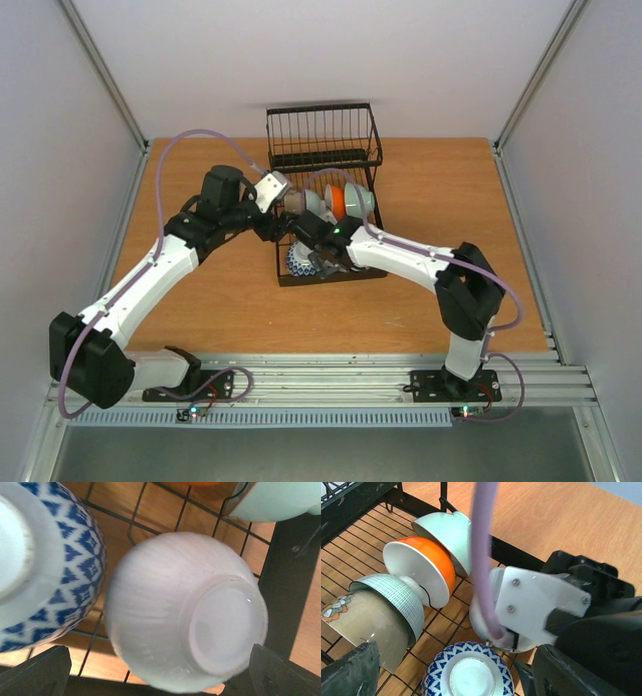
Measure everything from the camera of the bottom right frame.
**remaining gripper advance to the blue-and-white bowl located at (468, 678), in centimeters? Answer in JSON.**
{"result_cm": 10.0}

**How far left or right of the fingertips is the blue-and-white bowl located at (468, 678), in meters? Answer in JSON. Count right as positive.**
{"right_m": 0.013}

